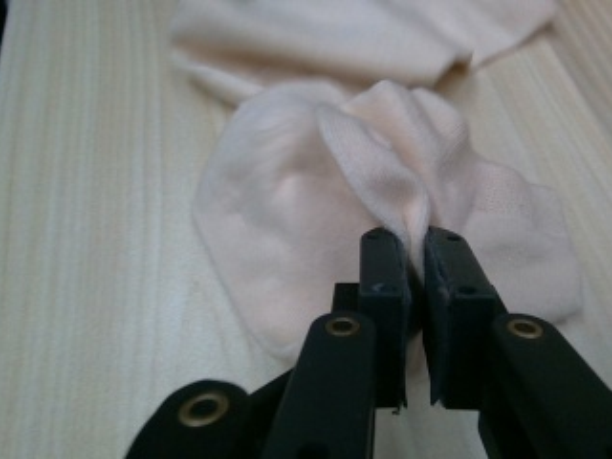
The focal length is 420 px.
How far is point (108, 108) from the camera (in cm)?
15.6
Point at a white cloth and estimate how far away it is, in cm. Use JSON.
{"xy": [249, 43], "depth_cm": 16.5}
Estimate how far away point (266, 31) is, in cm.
16.5
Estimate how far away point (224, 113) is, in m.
0.15
